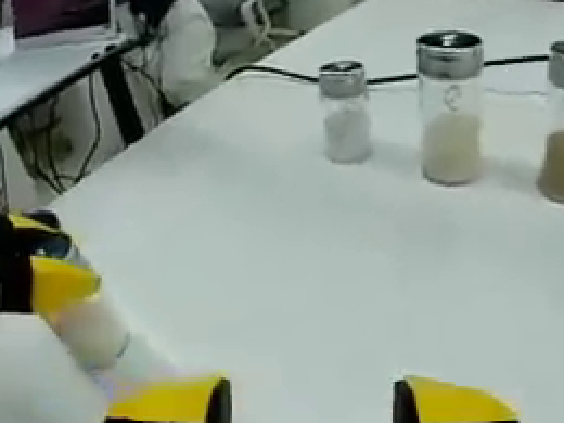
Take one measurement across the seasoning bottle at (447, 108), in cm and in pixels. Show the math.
Real size ~ 4.8 cm
Edge pixels: (421, 108), (480, 108)
Size in pixels = 480 - 421 = 59 px
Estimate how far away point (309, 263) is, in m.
0.330
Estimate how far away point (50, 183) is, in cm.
190.7
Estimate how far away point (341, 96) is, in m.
0.402
